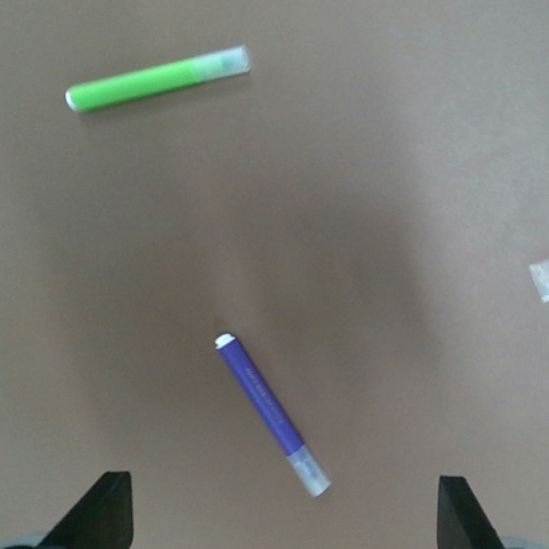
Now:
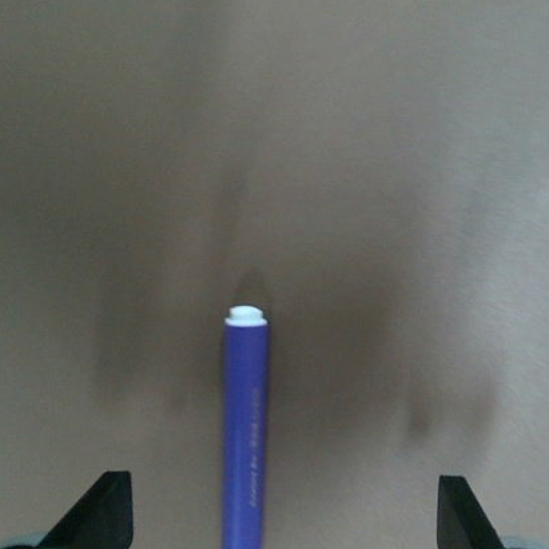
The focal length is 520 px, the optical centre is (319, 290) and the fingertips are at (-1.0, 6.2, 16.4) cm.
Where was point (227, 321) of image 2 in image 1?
[216, 347]
